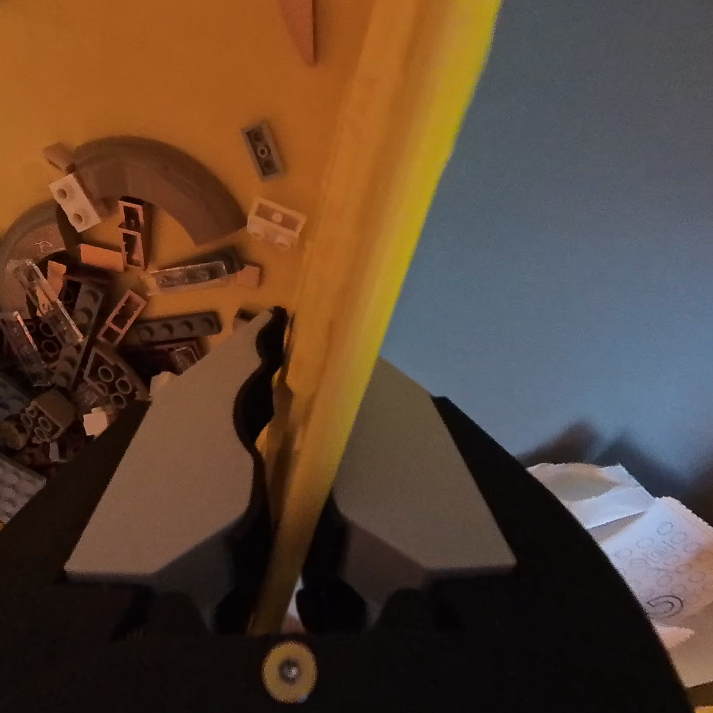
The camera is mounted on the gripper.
<question>Which is nearer in depth, the surface at (281, 552) or the surface at (606, 457)?
1: the surface at (606, 457) 2: the surface at (281, 552)</question>
<answer>2</answer>
<question>Depth of the surface at (416, 684) from the viewer?
1: 1.2 inches 2: 2.0 inches</question>
<answer>2</answer>
<question>Depth-wise, which is further back, the surface at (292, 212) or the surface at (147, 477)?
1: the surface at (147, 477) 2: the surface at (292, 212)</question>
<answer>2</answer>
<question>how far is the surface at (535, 241) from the surface at (292, 212) in real life
1: 0.8 inches 2: 1.2 inches 3: 3.0 inches 4: 1.9 inches</question>
<answer>3</answer>
<question>Estimate depth: the surface at (535, 241).
1: 3.5 inches 2: 6.0 inches 3: 1.2 inches 4: 2.0 inches</question>
<answer>2</answer>
<question>depth of the surface at (97, 504)
1: 2.7 inches 2: 5.1 inches</question>
<answer>1</answer>
<question>how far apart the surface at (606, 457) and the surface at (416, 684)
1: 6.6 inches 2: 2.5 inches 3: 4.1 inches 4: 10.8 inches</question>
<answer>1</answer>
